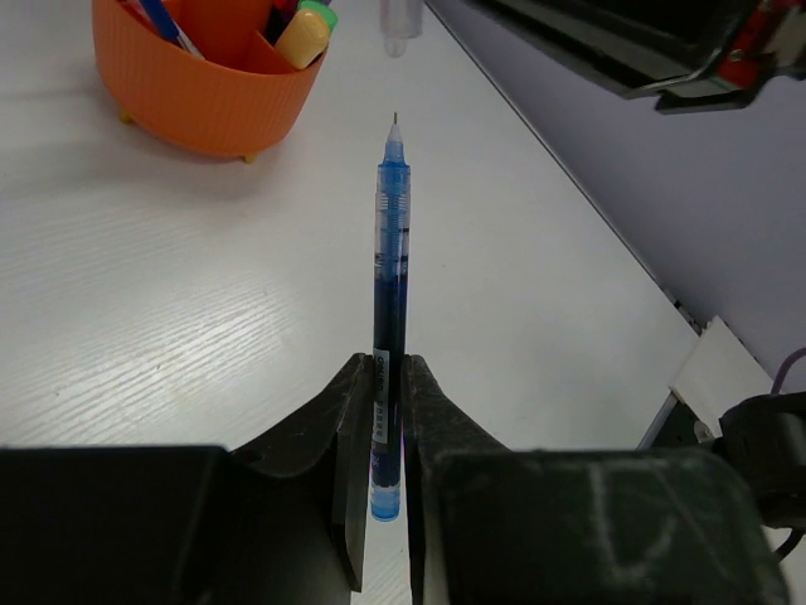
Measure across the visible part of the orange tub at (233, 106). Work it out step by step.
Physical size ≈ 13.7 cm
Edges: (103, 80), (312, 80)
Size in the image = 312 - 103 = 209 px
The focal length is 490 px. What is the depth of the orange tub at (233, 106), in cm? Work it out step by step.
Distance = focal length × physical size / size in the image = 490 × 13.7 / 209 = 32.1 cm
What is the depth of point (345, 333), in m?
0.36
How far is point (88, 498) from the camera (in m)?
0.03
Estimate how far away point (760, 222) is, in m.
0.57
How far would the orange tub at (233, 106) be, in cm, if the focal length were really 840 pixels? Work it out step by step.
Distance = focal length × physical size / size in the image = 840 × 13.7 / 209 = 55.1 cm
